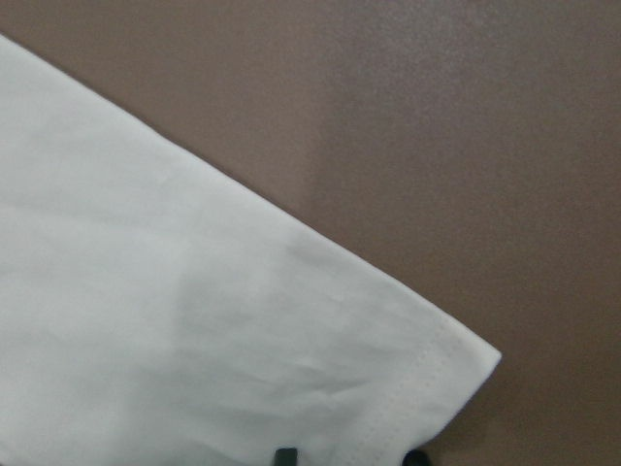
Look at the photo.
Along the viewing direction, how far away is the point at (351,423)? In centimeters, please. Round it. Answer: 14 centimeters
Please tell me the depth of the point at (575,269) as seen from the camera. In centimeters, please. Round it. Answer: 14 centimeters
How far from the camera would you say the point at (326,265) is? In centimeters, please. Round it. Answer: 14 centimeters
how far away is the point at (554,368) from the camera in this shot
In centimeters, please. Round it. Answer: 14 centimeters
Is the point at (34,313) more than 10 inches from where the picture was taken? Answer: No
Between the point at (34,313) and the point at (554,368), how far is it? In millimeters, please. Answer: 173 millimeters
